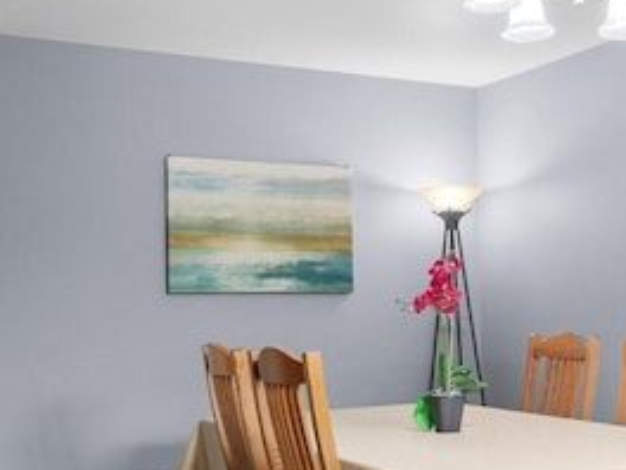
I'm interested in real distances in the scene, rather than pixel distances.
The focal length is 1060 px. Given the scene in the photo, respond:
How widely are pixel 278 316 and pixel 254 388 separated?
7.07 feet

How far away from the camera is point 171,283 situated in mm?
4800

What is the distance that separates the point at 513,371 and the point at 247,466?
226 centimetres

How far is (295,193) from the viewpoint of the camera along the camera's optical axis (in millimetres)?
5057

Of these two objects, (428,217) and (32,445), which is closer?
(32,445)

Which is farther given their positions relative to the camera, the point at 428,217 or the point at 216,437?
the point at 428,217

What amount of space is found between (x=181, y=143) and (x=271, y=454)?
226 centimetres

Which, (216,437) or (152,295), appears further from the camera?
(152,295)

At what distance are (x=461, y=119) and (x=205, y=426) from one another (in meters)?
2.46

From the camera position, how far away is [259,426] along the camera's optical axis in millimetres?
2921

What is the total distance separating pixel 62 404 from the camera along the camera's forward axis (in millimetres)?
4611

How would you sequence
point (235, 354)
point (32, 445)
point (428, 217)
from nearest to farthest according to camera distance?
point (235, 354) < point (32, 445) < point (428, 217)

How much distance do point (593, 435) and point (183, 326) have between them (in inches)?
91.6

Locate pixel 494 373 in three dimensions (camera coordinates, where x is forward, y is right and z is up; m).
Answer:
(5.31, 0.93, -0.71)

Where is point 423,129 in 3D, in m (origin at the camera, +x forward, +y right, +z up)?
(5.41, 0.57, 0.53)

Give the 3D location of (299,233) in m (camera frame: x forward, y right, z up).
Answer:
(5.06, -0.05, 0.00)

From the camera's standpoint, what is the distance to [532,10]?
264 cm

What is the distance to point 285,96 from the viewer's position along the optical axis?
202 inches

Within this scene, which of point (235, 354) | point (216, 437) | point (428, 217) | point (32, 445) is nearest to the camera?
point (235, 354)

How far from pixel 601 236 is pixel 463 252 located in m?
1.03

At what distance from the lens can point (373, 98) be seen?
5322 millimetres

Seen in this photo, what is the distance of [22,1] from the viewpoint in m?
4.13

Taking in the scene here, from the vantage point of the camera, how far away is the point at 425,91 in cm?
544
